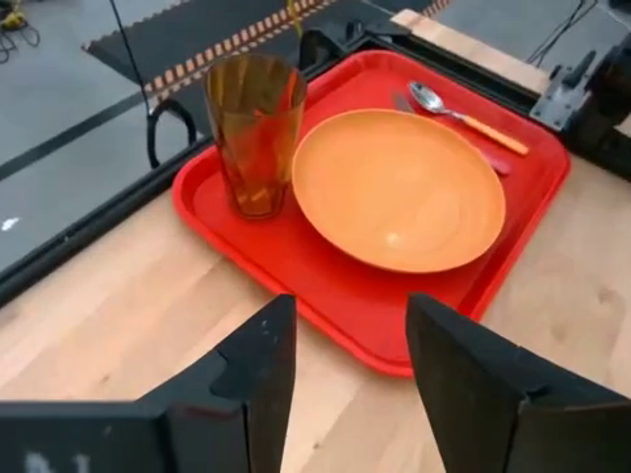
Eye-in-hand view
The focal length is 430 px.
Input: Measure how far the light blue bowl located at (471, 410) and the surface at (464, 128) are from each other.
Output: No light blue bowl in view, so I can't say.
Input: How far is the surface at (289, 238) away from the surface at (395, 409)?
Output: about 8.0 in
